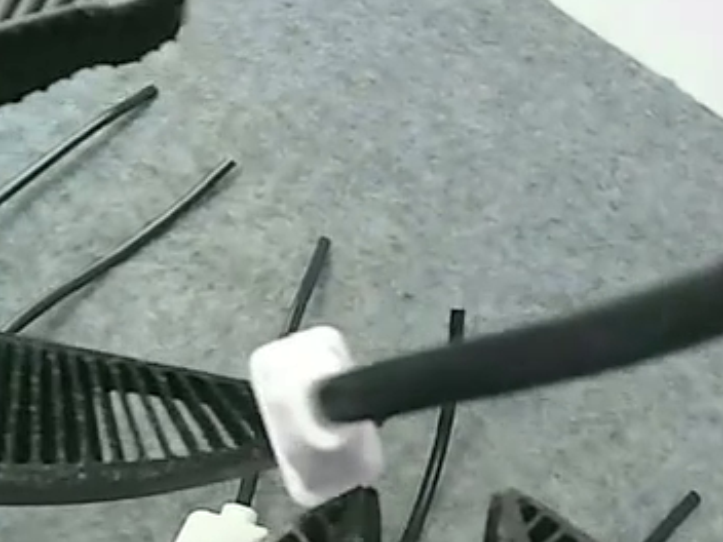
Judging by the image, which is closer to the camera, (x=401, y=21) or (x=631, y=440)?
(x=631, y=440)

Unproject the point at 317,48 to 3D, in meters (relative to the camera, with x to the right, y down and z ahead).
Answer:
(-0.020, -0.103, 0.442)

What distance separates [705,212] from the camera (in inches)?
16.34

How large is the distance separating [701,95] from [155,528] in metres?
0.373

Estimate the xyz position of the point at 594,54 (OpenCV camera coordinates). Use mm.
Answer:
(118, -110, 468)

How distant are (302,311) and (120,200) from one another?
0.087 m

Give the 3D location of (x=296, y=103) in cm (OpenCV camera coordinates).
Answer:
(-2.8, -7.3, 41.9)

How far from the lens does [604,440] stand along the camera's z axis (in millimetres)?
344

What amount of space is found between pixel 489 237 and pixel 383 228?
0.045 meters

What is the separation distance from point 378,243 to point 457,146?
6.7cm

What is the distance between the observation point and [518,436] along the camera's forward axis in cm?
34.1

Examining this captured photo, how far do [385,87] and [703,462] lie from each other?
0.713 feet

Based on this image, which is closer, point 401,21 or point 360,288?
point 360,288

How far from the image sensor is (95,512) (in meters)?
0.307

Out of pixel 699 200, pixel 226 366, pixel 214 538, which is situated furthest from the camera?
pixel 699 200

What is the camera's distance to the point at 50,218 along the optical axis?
1.220ft

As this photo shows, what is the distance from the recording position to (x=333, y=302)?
1.189 ft

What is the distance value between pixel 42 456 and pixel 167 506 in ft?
0.528

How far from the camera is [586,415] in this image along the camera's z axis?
0.350m

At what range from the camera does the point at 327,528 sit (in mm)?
118

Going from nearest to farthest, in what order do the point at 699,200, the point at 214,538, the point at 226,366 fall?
the point at 214,538 → the point at 226,366 → the point at 699,200

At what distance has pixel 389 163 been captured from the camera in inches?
15.94

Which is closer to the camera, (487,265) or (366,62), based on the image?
(487,265)
